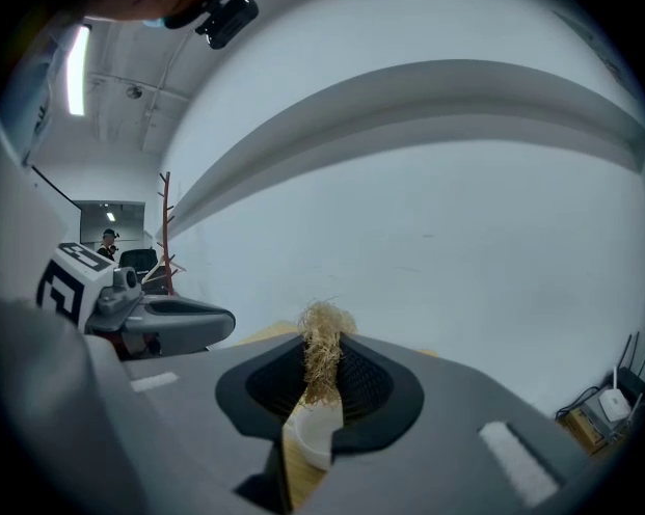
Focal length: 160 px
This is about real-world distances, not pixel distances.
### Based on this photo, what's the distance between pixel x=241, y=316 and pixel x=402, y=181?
99 centimeters

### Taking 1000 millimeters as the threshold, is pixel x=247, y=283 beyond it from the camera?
No

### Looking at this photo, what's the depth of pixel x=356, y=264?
46 centimeters

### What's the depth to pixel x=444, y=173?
31 centimeters

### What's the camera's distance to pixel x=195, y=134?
73 centimeters

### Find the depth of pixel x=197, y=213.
102 centimeters

